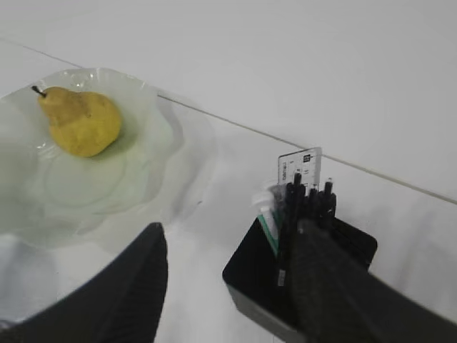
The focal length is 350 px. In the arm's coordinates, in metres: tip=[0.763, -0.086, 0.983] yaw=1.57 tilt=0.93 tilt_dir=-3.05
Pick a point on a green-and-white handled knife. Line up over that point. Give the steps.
Green-and-white handled knife: at (267, 214)
Spot straight below the gripper: (244, 282)
Gap right in the picture ~ 0.017 m
Gap up in the picture ~ 0.037 m
Picture right, in the arm's axes = (cos(yaw), sin(yaw)) = (cos(1.57), sin(1.57)) = (0.001, 1.000)
Picture up, in the arm's axes = (-sin(yaw), cos(yaw)) = (-1.000, 0.001)
Move = gap right * picture right + gap up * picture up = 0.017 * (0.001, 1.000) + 0.037 * (-1.000, 0.001) = (-0.037, 0.017) m
Target = tip + move = (0.763, -0.086) + (-0.037, 0.017) = (0.726, -0.069) m
Distance to move = sqrt((-0.037)**2 + 0.017**2) = 0.041 m
Lined up before the move (within 0.02 m)? 0.041 >= 0.02, so no
